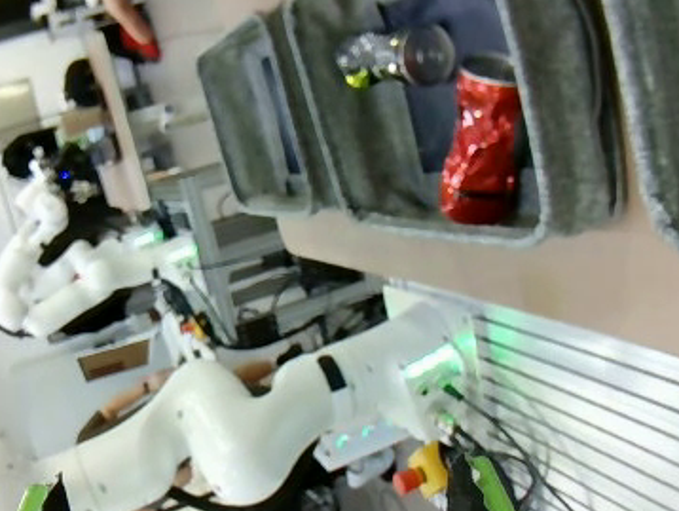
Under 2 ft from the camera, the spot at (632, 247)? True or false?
True
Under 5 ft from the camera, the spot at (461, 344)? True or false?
True
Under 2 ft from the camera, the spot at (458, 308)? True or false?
False
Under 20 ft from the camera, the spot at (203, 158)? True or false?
True
